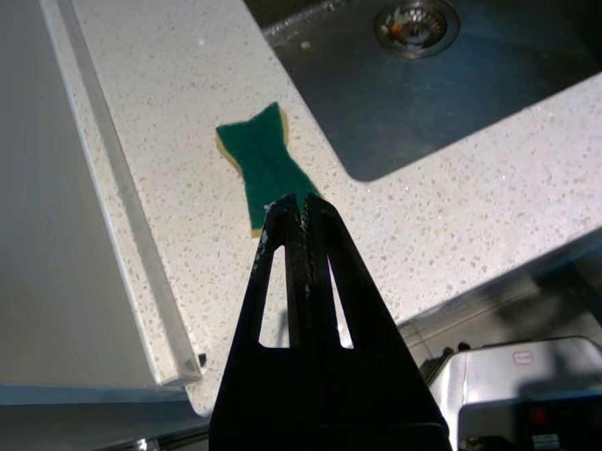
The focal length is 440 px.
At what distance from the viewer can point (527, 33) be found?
25.46 inches

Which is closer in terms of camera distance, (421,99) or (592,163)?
(592,163)

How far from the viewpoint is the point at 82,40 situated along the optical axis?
410 millimetres

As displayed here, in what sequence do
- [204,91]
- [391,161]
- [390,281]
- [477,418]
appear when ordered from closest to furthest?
[390,281] < [204,91] < [391,161] < [477,418]

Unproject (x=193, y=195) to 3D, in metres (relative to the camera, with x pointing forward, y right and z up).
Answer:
(0.343, -0.087, 0.023)

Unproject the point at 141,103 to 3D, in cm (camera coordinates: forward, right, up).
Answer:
(38.2, -14.3, 10.8)

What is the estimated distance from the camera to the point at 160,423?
334mm

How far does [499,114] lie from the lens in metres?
0.601

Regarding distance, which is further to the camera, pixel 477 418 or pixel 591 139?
pixel 477 418

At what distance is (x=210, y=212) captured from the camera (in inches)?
13.25

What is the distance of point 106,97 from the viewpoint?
0.390 meters

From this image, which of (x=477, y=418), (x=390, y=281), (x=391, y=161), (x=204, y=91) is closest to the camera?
(x=390, y=281)

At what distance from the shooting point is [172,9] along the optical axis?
0.421 meters

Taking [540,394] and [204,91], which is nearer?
[204,91]

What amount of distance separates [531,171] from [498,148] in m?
0.028

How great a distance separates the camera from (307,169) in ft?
1.122

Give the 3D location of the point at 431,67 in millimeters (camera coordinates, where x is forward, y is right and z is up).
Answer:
(643, 180, 222)

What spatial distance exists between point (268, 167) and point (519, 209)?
17.7 centimetres

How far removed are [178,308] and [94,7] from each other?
1.086ft

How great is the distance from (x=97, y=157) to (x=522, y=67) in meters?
0.568

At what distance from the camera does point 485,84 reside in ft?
2.031

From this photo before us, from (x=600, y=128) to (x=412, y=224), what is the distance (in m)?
0.152

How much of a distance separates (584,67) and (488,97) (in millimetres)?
127
